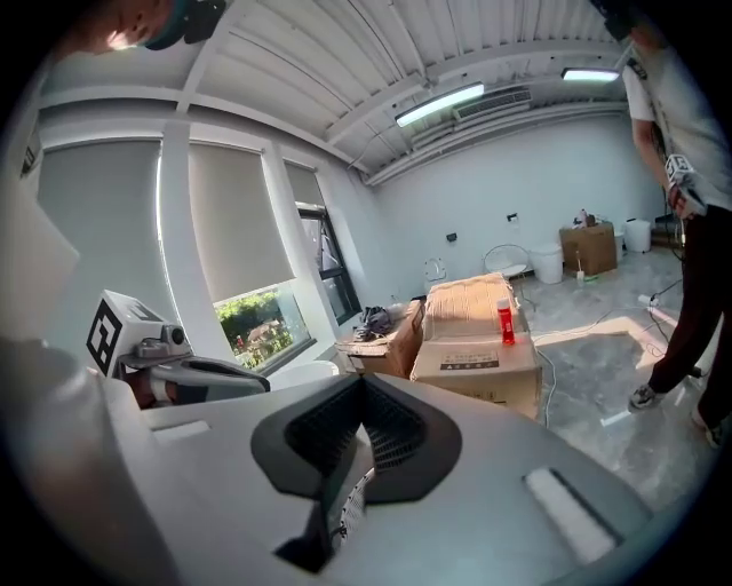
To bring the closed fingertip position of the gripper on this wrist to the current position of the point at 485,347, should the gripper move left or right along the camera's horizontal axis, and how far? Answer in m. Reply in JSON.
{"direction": "right", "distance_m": 0.587}

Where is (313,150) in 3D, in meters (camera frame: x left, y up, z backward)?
(0.673, 1.883, -1.902)

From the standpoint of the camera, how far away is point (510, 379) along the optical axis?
505mm

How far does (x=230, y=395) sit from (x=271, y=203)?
74.07 inches

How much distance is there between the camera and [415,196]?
9.852 ft

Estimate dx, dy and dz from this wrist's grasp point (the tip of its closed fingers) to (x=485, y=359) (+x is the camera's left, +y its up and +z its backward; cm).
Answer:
(-53.4, -24.9, -52.3)

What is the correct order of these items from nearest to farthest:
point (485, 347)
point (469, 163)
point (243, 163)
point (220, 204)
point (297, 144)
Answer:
point (485, 347)
point (220, 204)
point (243, 163)
point (297, 144)
point (469, 163)

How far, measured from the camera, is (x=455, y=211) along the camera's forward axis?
2749mm

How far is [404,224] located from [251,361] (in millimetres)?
3270

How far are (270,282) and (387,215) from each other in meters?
2.768

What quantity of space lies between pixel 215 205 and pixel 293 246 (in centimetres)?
75.6

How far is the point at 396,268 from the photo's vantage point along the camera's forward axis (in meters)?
3.257

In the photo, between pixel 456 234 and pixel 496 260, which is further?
pixel 456 234

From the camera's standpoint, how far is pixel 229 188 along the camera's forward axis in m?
1.129

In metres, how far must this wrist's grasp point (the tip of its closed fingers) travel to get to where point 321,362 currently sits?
1.049

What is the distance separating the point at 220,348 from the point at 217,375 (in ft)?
3.413

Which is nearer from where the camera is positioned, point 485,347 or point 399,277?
point 485,347

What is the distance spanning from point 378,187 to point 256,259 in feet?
9.804

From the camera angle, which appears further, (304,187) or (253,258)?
(304,187)

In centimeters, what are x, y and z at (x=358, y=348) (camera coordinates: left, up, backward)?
(3.6, -37.7, -108.9)

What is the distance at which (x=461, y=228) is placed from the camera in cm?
278.4

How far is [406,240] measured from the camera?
3316 mm

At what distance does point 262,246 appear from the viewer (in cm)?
135.3

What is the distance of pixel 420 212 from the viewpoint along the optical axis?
3.048m

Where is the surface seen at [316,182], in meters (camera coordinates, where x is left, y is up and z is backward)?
(0.673, 1.522, -2.161)

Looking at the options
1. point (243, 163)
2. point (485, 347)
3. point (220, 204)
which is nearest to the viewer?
point (485, 347)

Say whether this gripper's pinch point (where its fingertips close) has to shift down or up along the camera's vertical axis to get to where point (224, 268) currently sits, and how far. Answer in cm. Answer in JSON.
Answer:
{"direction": "up", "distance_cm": 21.4}
